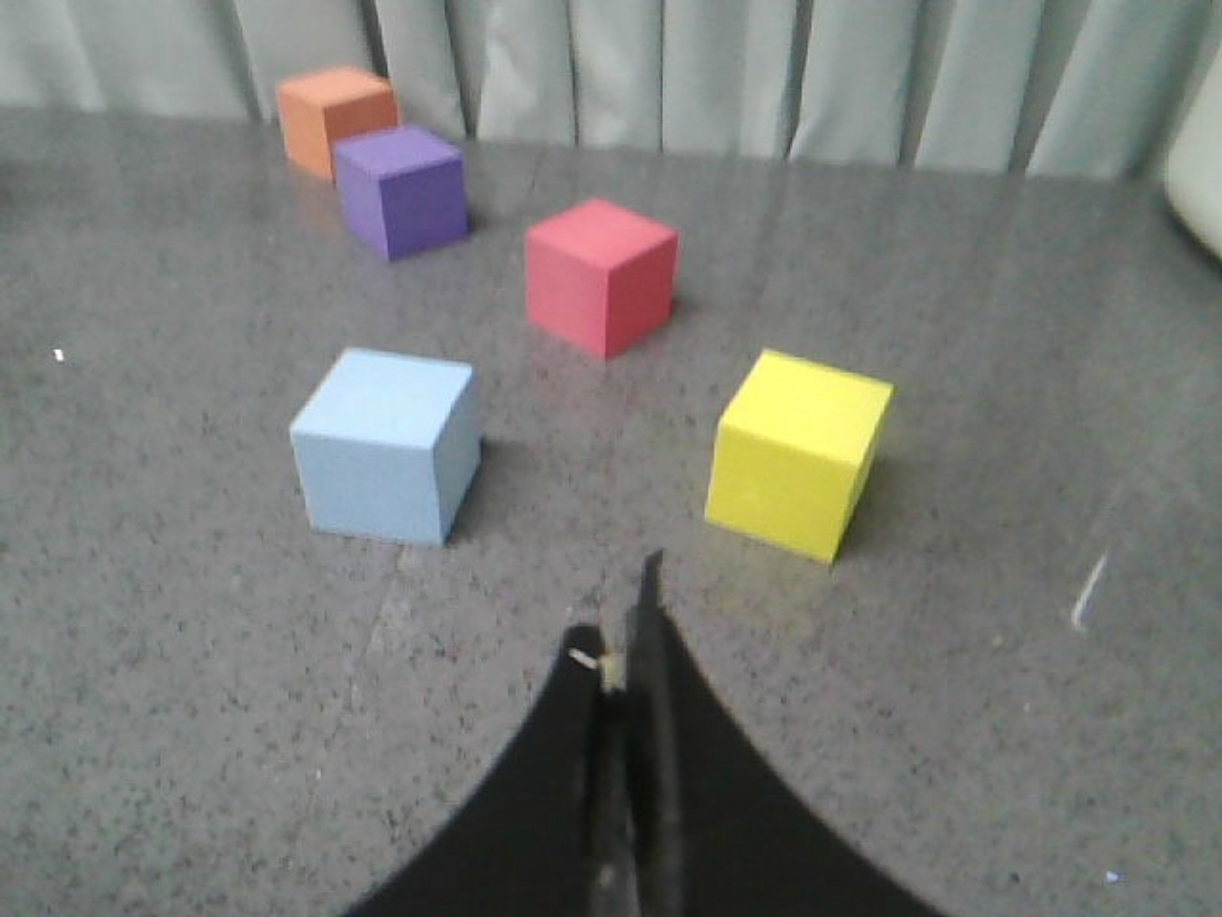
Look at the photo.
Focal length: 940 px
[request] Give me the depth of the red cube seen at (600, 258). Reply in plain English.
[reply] Looking through the camera, the red cube seen at (600, 258) is about 49.5cm away.
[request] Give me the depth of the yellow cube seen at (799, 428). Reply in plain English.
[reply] Looking through the camera, the yellow cube seen at (799, 428) is about 38.8cm away.
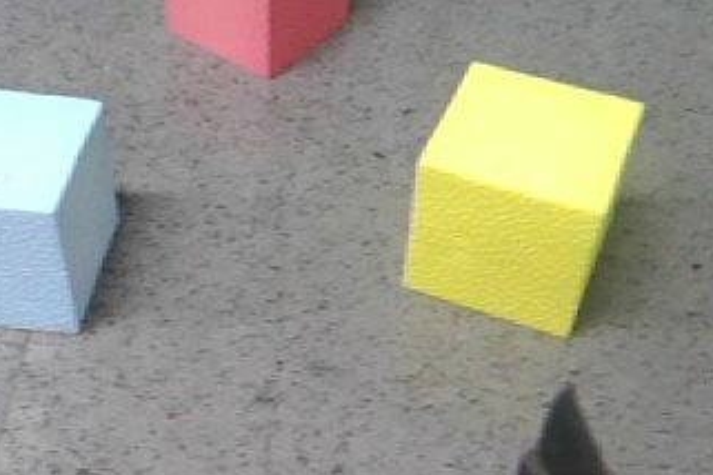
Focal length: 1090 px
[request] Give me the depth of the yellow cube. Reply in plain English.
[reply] Looking through the camera, the yellow cube is about 35.4cm away.
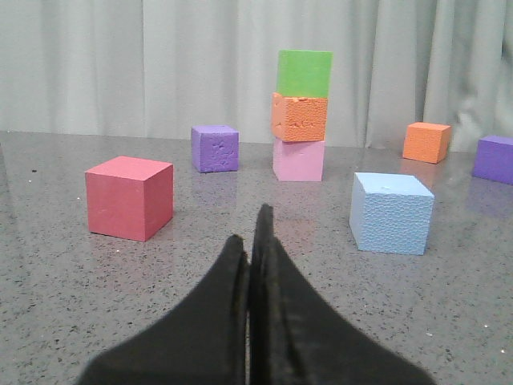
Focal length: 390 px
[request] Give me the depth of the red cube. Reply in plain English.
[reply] Looking through the camera, the red cube is about 35.4cm away.
